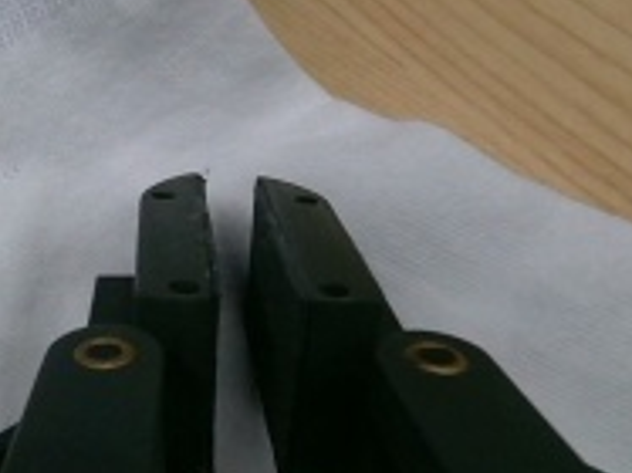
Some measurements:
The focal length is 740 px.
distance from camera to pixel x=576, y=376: 10.2 cm
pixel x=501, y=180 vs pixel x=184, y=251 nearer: Pixel x=184, y=251
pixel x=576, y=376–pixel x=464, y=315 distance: 1.5 cm
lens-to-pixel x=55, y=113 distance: 11.9 cm
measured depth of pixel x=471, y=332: 10.3 cm
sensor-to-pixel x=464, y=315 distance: 10.3 cm
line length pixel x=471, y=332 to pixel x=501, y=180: 2.5 cm
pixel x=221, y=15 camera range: 12.9 cm
